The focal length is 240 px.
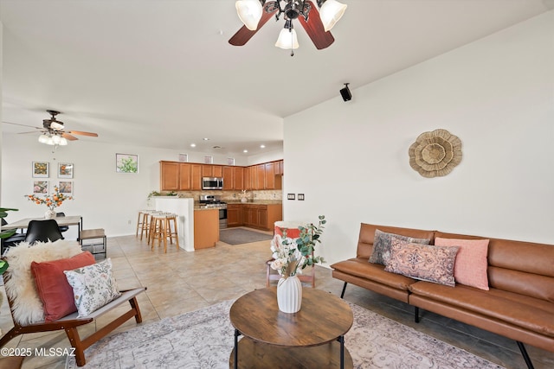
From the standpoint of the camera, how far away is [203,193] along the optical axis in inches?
344

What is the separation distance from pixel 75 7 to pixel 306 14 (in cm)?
186

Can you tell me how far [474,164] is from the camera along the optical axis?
254 centimetres

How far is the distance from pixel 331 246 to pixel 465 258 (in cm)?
192

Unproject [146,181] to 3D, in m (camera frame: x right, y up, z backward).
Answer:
(-4.02, 0.08, -7.49)

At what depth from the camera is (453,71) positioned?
269 centimetres

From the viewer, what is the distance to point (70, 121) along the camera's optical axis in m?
4.88

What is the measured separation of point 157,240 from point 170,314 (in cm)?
417

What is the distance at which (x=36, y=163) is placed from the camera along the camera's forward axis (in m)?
5.97

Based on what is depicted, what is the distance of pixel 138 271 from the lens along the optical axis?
3918mm

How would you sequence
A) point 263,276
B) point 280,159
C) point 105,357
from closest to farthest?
point 105,357 < point 263,276 < point 280,159

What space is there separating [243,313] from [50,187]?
7057 mm

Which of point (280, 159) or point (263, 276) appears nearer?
point (263, 276)

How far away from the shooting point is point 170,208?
6.22 metres

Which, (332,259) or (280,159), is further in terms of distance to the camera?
(280,159)

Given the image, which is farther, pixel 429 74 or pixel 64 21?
pixel 429 74

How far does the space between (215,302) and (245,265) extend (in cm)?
135

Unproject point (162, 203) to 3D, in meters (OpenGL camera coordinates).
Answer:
(-3.16, -0.52, -6.69)

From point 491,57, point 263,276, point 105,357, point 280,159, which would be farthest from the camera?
point 280,159

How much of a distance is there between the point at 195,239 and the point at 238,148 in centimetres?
365

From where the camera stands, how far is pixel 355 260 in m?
3.01

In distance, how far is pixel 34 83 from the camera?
126 inches

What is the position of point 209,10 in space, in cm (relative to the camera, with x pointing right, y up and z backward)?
(-55, 144, -201)
